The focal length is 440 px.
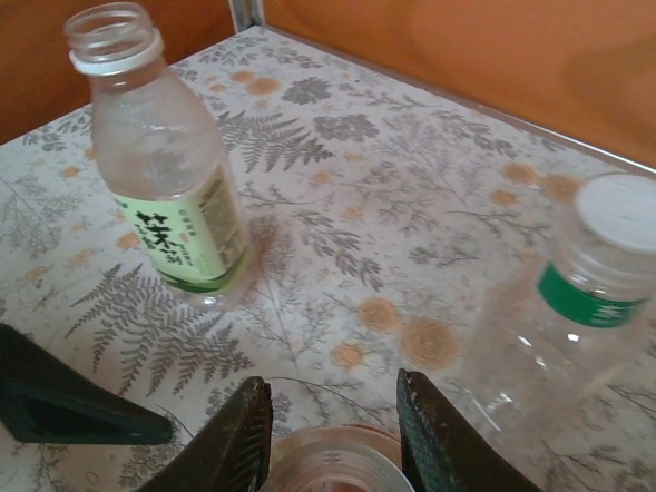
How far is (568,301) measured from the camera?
16.7 centimetres

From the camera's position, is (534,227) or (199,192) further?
(534,227)

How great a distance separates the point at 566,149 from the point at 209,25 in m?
0.556

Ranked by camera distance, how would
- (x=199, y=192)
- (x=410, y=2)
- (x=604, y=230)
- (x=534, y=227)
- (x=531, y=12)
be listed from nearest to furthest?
(x=604, y=230)
(x=199, y=192)
(x=534, y=227)
(x=531, y=12)
(x=410, y=2)

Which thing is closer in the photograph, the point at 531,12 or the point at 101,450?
the point at 101,450

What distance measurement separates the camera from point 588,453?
243 millimetres

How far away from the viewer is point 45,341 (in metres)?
0.315

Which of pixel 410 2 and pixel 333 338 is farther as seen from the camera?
pixel 410 2

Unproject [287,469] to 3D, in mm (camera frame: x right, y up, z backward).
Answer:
(-10, -55, -105)

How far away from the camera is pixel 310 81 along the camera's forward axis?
1.762 ft

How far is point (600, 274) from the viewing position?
0.150 metres

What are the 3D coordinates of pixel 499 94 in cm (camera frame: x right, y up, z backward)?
(19.4, 17.2, -49.3)

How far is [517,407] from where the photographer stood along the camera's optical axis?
242 mm

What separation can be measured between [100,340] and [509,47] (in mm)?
474

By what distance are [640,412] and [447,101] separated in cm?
35.4

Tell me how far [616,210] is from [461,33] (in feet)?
1.349

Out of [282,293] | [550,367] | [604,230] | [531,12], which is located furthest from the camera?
[531,12]

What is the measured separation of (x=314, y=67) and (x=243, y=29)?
0.765 ft

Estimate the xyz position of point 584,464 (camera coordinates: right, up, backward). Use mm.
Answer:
(143, -122, -239)

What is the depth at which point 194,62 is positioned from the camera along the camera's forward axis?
0.592 metres

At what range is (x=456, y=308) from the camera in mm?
311

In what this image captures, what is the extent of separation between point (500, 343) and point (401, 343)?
98 millimetres

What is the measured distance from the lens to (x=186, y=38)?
665 millimetres
